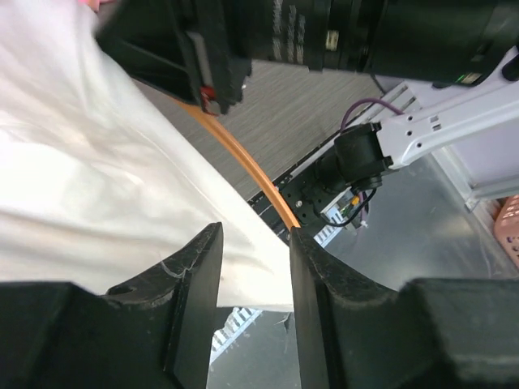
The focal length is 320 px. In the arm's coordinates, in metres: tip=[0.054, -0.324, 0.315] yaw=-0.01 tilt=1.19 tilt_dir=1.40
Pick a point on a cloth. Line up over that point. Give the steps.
Cloth: pixel (107, 190)
Where the gripper would land: (168, 265)
Gap right in the picture ≈ -0.070 m
Gap up in the picture ≈ 0.034 m
Picture right, in the arm's axes = (cos(yaw), sin(yaw)) = (cos(-0.01), sin(-0.01)) = (1.000, -0.010)
Picture up, in the arm's axes = (-sin(yaw), cos(yaw)) = (0.010, 1.000)
Move = gap right * picture right + gap up * picture up = -0.070 * (1.000, -0.010) + 0.034 * (0.010, 1.000) = (-0.070, 0.035) m
Goal = tip + move = (0.054, -0.324) + (-0.070, 0.035) = (-0.016, -0.289) m
Distance to move = sqrt((-0.070)^2 + 0.035^2) = 0.078 m
Lined up before the move (within 0.02 m)? 0.078 >= 0.02, so no
